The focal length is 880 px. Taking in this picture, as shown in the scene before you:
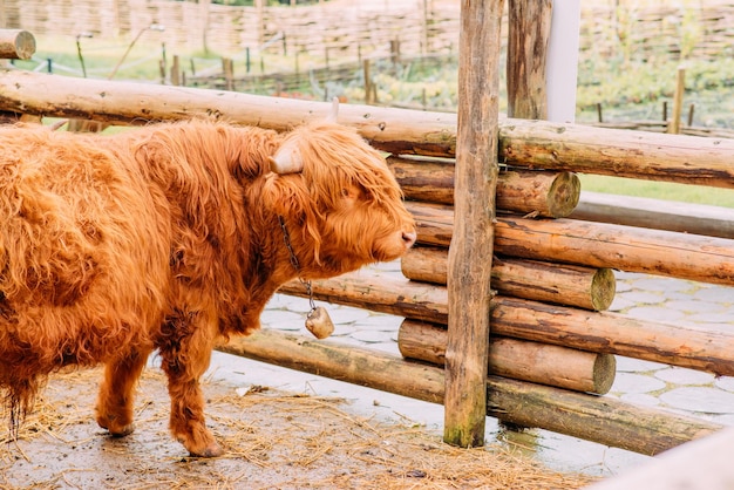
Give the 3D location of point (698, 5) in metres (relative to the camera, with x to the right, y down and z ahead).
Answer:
(6.71, -4.86, 17.78)

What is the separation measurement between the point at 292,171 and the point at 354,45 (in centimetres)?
1799

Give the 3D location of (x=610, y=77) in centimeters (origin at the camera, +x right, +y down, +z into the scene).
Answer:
(467, -321, 1684)

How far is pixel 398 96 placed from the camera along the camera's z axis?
56.2ft

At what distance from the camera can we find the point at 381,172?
3.78m

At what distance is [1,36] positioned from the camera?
5559 mm

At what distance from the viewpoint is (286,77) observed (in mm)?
18172

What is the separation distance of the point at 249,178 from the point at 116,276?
822 mm

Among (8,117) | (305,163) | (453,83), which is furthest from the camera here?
(453,83)

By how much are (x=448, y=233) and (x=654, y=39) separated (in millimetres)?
14828

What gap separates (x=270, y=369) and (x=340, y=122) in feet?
6.42

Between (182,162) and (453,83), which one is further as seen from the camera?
(453,83)

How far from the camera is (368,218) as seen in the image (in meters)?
3.73

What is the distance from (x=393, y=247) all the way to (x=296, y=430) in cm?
146

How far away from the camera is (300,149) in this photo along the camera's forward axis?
3.75 meters

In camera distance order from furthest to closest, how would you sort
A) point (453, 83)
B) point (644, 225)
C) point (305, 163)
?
point (453, 83), point (644, 225), point (305, 163)

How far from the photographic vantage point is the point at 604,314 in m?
4.15

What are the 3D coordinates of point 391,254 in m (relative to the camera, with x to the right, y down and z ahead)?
(0.10, 0.04, 3.71)

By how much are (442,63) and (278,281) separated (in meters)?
15.7

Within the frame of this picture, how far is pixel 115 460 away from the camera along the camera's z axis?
4.28 m

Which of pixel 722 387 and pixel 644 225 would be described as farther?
pixel 644 225

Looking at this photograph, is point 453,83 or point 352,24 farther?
point 352,24

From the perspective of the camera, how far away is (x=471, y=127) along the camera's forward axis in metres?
4.06
